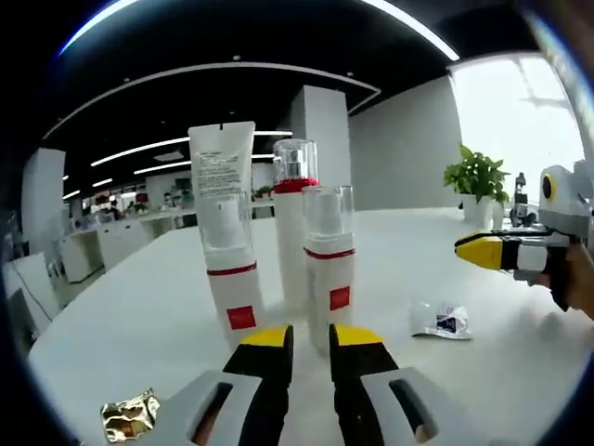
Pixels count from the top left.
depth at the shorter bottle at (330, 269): 11.6 cm
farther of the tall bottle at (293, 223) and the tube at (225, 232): the tall bottle
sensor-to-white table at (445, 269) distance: 25.5 cm
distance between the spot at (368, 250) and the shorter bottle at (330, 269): 29.1 cm
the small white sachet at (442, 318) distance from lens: 15.0 cm
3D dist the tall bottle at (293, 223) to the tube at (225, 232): 8.1 cm
